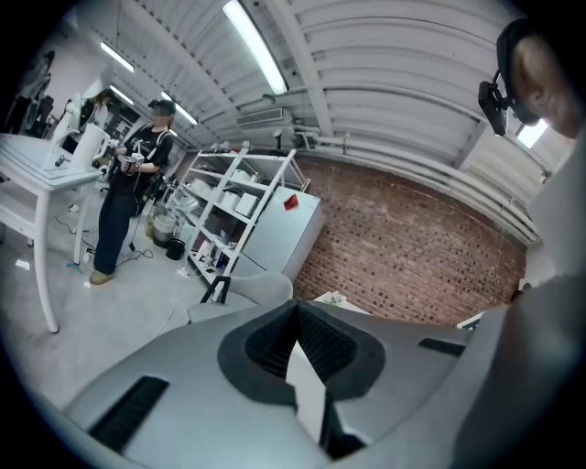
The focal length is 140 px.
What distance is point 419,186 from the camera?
59.66 inches

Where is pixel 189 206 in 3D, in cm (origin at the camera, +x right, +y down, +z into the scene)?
(-200.8, -50.9, 224.3)

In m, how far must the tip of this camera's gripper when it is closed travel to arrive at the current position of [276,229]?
1.29

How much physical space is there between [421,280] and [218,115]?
5.09 meters

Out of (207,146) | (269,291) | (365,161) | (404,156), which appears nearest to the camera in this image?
(269,291)

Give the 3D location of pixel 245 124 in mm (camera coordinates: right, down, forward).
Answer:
(-974, -2138, 2216)

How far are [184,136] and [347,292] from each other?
7.43m

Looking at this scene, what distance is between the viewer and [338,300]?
0.97 m

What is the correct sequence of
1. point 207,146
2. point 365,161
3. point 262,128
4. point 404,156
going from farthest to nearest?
point 207,146
point 262,128
point 365,161
point 404,156

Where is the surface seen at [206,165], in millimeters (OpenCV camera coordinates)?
(-2296, -1752, 3006)

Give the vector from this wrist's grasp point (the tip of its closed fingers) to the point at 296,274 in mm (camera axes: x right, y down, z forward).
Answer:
(-2, 459, 1574)

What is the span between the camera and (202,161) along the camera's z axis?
3.06m

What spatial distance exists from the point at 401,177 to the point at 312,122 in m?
1.67

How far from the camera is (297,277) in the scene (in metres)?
1.81

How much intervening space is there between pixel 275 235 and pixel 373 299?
4.383 feet

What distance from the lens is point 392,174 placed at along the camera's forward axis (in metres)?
1.71

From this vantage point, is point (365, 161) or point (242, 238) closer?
point (242, 238)

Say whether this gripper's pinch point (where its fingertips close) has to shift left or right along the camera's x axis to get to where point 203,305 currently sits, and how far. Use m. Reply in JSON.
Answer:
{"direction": "left", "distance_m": 0.573}

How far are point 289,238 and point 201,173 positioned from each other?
110.07 inches

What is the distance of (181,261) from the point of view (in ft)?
5.66

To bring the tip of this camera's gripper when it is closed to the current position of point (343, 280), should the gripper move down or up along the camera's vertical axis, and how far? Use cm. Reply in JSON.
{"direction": "down", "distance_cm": 52.5}

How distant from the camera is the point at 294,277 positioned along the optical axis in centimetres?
167.2

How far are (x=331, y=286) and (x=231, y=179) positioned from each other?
2055mm

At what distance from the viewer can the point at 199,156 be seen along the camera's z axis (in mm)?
2833

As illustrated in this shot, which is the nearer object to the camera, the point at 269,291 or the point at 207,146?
the point at 269,291

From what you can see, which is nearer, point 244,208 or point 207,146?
point 244,208

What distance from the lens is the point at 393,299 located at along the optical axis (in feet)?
4.33
